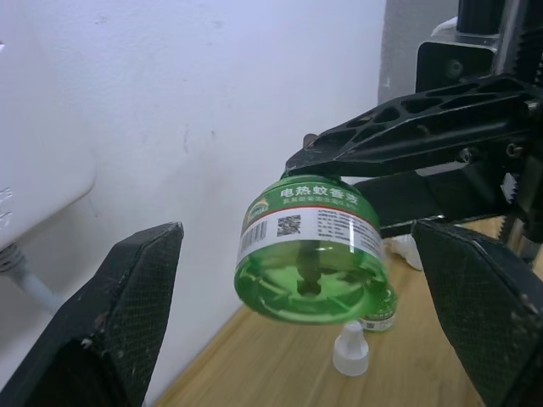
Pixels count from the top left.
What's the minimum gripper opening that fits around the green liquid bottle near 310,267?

Approx. 1.5 in.

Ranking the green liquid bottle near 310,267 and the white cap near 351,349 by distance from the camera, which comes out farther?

The white cap.

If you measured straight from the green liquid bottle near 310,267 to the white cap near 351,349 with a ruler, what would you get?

Approx. 8.1 in.

